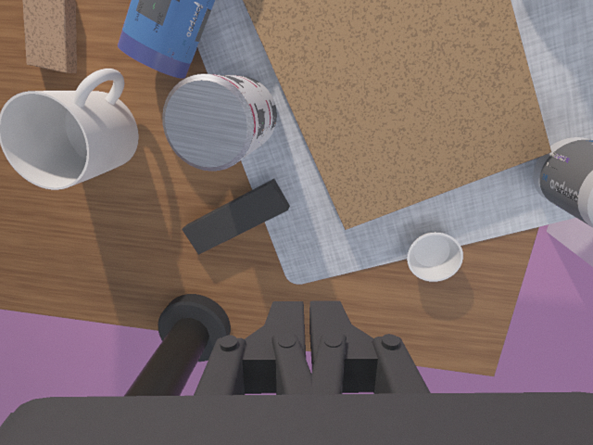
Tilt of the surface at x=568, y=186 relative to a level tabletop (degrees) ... 90 degrees
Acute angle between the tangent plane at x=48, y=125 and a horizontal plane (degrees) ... 88 degrees
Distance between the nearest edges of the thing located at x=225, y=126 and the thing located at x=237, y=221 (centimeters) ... 3.7cm
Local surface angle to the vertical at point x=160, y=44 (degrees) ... 62 degrees
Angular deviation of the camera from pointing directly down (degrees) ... 21 degrees
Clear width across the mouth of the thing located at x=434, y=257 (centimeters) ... 5.2cm
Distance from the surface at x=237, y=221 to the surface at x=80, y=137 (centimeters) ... 19.9cm
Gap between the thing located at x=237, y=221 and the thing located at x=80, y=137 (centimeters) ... 9.5cm
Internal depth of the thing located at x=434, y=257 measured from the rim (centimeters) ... 1.7cm
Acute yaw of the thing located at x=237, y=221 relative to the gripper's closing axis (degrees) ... 29 degrees
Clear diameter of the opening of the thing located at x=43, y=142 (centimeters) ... 8.3cm
